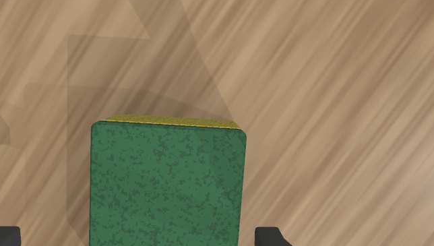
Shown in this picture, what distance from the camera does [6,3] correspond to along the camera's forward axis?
14.2 centimetres

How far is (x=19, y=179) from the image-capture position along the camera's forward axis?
0.504ft

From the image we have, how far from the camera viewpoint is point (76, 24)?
14.5 centimetres

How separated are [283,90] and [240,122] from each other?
0.089 ft

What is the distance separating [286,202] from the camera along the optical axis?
164 millimetres

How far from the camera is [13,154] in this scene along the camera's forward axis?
5.97 inches

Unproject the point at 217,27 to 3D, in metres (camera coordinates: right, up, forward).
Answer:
(0.000, 0.048, 0.150)

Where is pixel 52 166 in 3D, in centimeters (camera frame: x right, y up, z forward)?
(-8.7, -2.3, 15.4)

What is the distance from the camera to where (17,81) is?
0.483 ft

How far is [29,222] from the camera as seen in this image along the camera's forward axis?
6.18 inches

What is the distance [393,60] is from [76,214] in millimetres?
184

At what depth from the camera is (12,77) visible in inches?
5.78
